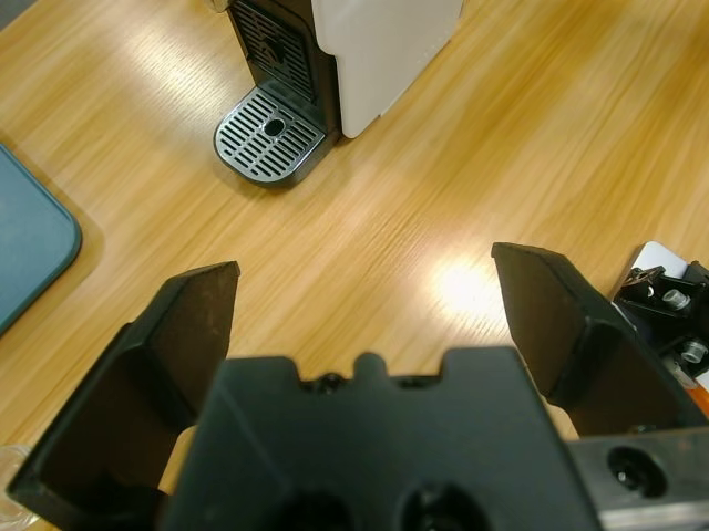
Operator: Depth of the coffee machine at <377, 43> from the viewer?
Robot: 0.240 meters.
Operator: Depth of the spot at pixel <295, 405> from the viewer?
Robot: 0.050 meters.
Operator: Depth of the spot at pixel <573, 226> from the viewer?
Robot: 0.303 meters.
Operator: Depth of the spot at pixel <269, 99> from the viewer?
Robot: 0.298 meters.
